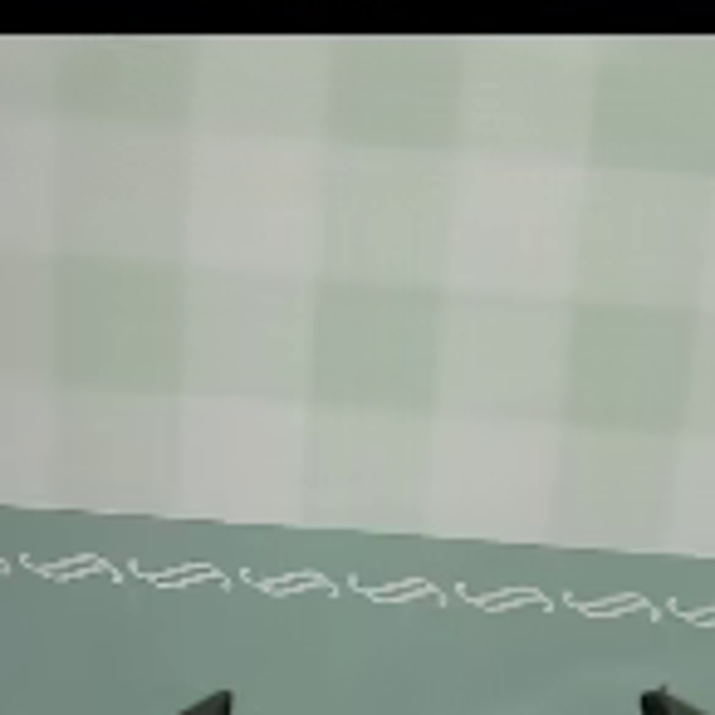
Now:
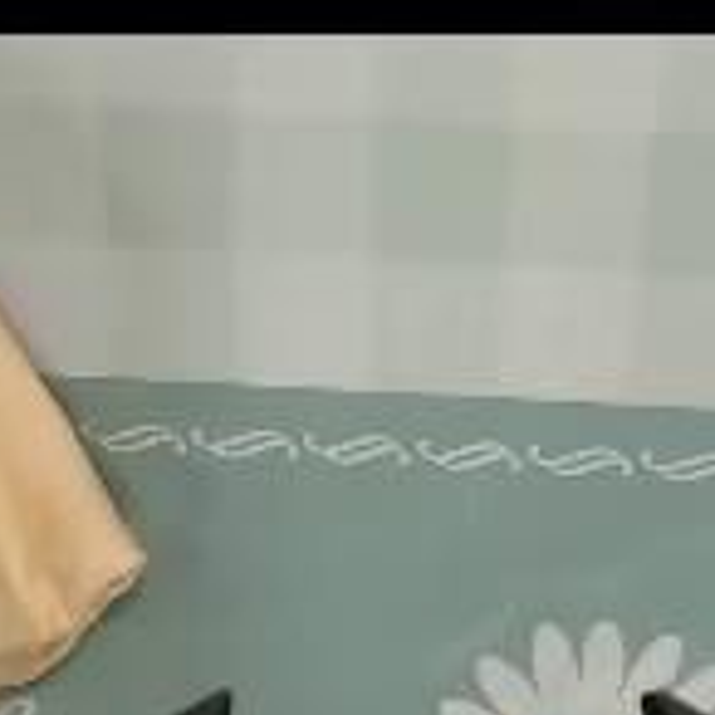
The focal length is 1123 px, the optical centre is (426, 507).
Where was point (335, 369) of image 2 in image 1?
[270, 506]
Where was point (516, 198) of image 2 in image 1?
[446, 352]
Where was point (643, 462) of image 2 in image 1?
[564, 600]
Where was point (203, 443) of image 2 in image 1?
[139, 573]
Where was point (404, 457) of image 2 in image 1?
[334, 591]
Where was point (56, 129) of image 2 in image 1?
[11, 275]
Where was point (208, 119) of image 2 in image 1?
[157, 271]
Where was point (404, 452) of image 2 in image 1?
[334, 587]
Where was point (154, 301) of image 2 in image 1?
[97, 436]
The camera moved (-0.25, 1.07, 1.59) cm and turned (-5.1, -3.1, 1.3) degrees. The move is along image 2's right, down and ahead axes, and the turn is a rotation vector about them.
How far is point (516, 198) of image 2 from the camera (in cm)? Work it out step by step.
In image 1: (446, 352)
Lens distortion: small
Without the rotation = (446, 352) rotated by (5.1, 3.1, -1.3) degrees = (503, 247)
Disparity in y = 247 - 198 = 49 px
Pixels from centre = 247 - 507 = -260 px
Depth = (focal length × move down - pixels from centre × move ahead) / disparity = (1123 × 1.07 - (-260) × 1.59) / 49 = (1201.61 - (-413.4)) / 49 = 1615.01 / 49 = 33.0 cm
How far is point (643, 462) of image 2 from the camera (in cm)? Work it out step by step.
In image 1: (564, 600)
Lens distortion: small
Without the rotation = (564, 600) rotated by (5.1, 3.1, -1.3) degrees = (627, 496)
Disparity in y = 496 - 462 = 34 px
Pixels from centre = 496 - 507 = -11 px
Depth = (focal length × move down - pixels from centre × move ahead) / disparity = (1123 × 1.07 - (-11) × 1.59) / 34 = (1201.61 - (-17.49)) / 34 = 1219.1 / 34 = 35.9 cm
